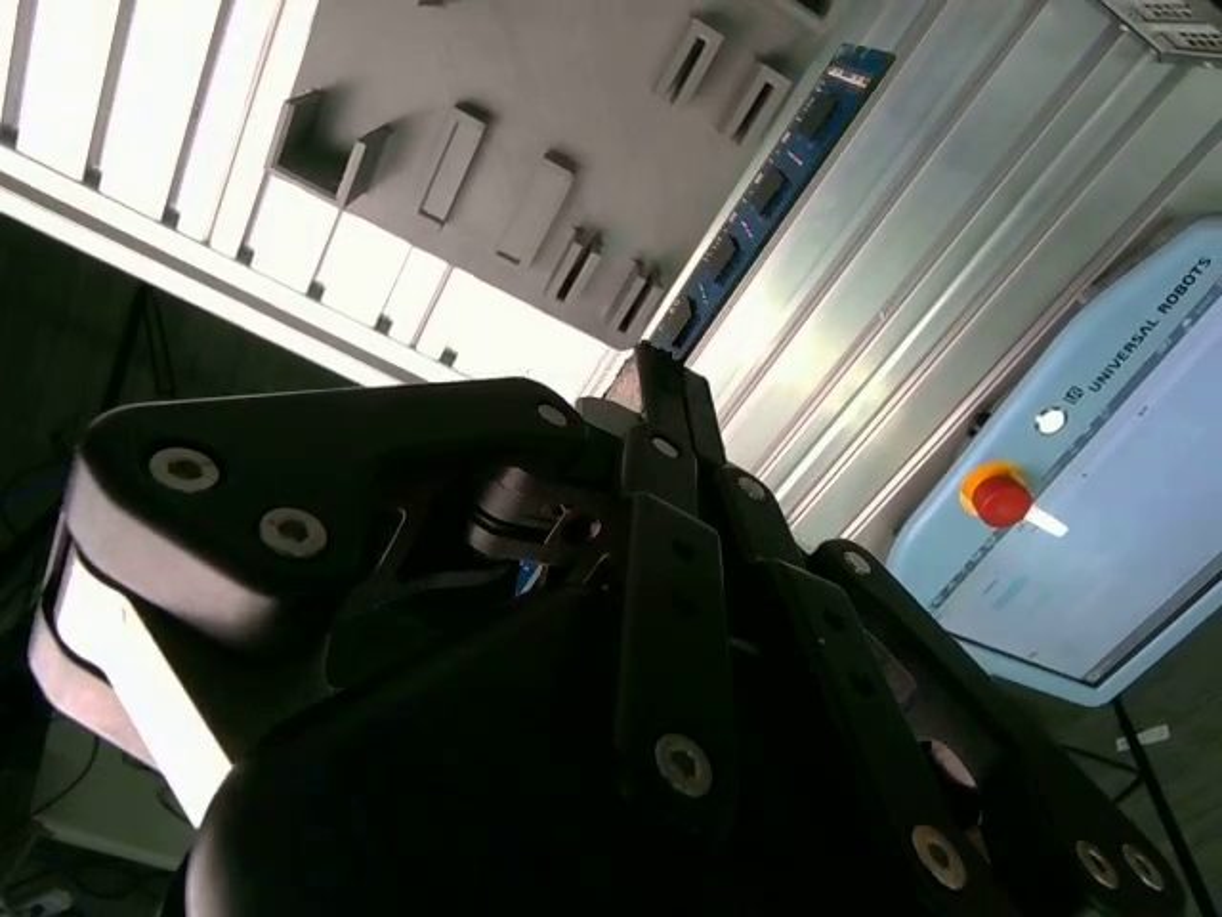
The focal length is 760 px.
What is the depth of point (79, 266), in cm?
118.4
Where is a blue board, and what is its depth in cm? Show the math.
Location: (854, 75)
Opposite edges: (669, 352), (870, 50)
Span in pixels = sqrt((870 - 669)^2 + (352 - 50)^2) = 363 px
Real span: about 8.0 cm
Depth = focal length * real span / span in pixels = 760 * 8.0 / 363 = 16.7 cm
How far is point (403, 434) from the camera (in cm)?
9.2
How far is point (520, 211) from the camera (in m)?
0.37
